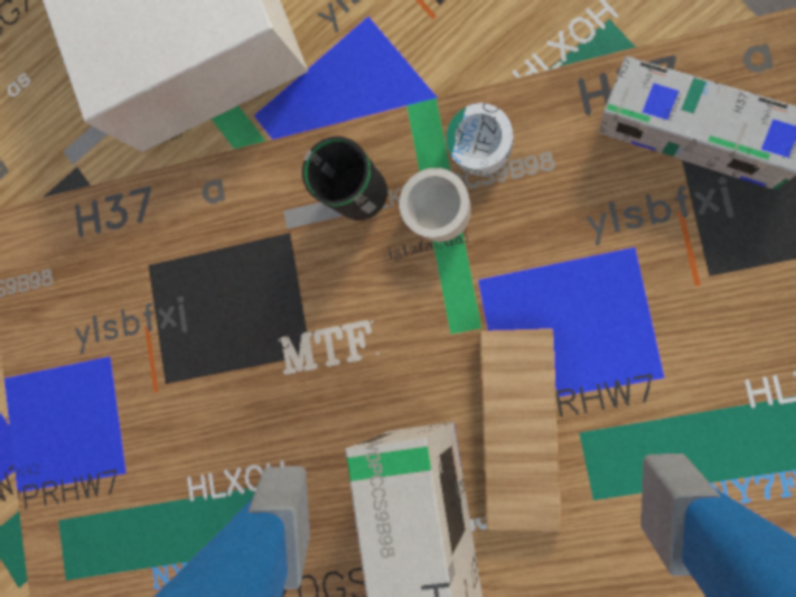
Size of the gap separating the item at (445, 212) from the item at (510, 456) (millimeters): 47
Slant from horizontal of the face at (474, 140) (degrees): 0
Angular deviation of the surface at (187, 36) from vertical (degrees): 90
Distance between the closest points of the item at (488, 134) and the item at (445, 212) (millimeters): 7
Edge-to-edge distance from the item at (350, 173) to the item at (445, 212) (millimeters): 11
